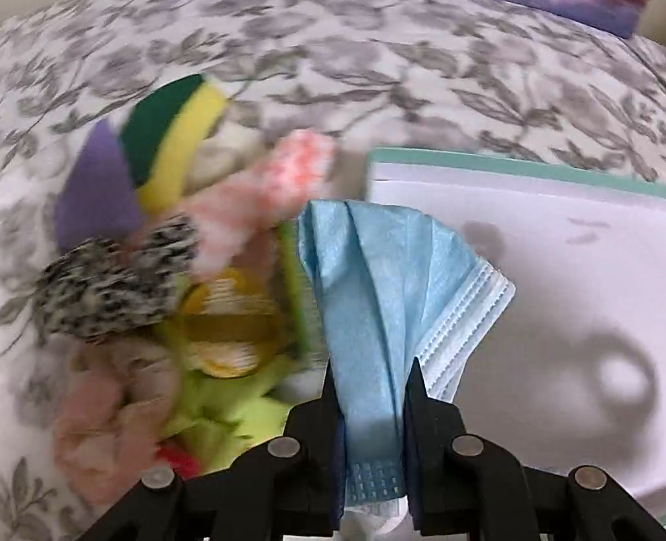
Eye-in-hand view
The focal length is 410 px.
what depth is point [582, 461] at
roughly 18 cm
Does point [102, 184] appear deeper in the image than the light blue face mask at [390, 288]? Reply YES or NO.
YES
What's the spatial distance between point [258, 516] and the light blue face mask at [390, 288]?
roughly 7 cm
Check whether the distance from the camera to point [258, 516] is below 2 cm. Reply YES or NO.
NO
